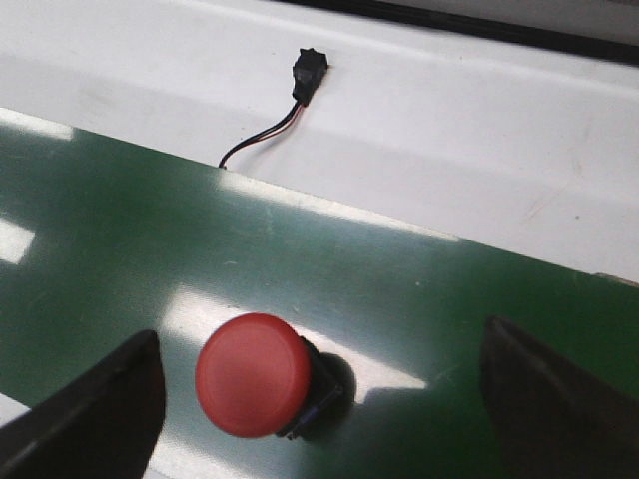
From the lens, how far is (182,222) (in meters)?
0.256

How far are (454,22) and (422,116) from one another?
8.0 cm

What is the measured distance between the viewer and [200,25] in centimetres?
39.4

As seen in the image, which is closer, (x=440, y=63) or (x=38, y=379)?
(x=38, y=379)

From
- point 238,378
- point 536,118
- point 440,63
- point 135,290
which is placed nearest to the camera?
point 238,378

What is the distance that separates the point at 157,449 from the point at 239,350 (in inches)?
3.81

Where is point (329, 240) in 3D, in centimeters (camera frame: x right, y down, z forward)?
(0.3, 0.6, 23.8)

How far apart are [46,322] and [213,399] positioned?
0.140 m

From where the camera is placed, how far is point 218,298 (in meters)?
0.239

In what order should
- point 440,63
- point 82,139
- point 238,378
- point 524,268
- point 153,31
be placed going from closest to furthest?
point 238,378
point 524,268
point 82,139
point 440,63
point 153,31

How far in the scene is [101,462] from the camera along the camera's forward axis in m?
0.086

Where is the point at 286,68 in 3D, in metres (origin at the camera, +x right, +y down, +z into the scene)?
(-0.027, -0.120, 0.366)

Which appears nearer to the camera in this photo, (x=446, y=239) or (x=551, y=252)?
(x=446, y=239)

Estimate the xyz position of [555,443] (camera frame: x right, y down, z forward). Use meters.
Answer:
(0.040, 0.037, 0.085)

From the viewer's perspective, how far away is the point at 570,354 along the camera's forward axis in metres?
0.204

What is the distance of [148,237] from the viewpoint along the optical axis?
0.256 m

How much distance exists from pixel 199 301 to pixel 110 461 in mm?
153

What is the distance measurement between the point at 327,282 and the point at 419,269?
1.70 inches

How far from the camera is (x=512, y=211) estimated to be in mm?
299

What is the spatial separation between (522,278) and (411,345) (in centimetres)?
5.7

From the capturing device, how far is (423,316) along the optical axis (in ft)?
0.718

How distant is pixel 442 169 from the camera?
31.7 centimetres

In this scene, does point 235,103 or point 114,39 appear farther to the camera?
point 114,39
